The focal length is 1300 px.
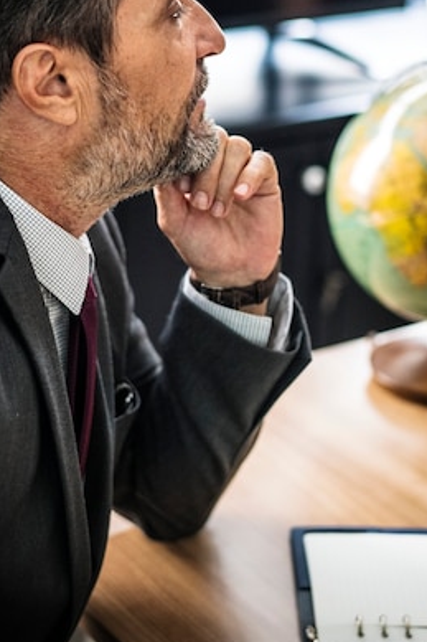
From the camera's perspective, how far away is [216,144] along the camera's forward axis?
1.36 m

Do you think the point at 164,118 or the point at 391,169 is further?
the point at 391,169

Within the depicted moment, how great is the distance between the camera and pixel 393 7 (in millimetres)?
2791

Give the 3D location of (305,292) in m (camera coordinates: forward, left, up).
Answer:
(2.61, -0.19, 0.06)

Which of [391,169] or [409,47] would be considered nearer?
[391,169]

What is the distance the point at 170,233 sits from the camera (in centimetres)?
143

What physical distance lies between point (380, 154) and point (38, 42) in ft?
1.66

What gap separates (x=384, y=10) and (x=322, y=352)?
1.43m

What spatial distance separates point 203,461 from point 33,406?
0.96 feet

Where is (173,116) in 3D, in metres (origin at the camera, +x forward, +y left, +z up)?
(1.23, 0.04, 0.19)

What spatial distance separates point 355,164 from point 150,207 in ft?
2.69

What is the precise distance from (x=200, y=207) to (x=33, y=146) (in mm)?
269

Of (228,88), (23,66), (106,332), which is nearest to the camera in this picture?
(23,66)

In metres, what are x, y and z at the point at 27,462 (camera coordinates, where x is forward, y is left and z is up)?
(1.10, 0.16, -0.12)

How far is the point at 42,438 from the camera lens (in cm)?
113

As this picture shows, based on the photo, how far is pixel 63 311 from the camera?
1.24m

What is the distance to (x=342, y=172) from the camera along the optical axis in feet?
5.01

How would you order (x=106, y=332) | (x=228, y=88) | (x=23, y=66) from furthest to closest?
(x=228, y=88) → (x=106, y=332) → (x=23, y=66)

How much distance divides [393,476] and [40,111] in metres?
0.58

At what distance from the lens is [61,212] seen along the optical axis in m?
1.21

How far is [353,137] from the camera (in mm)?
1524

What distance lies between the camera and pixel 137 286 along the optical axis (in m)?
2.33
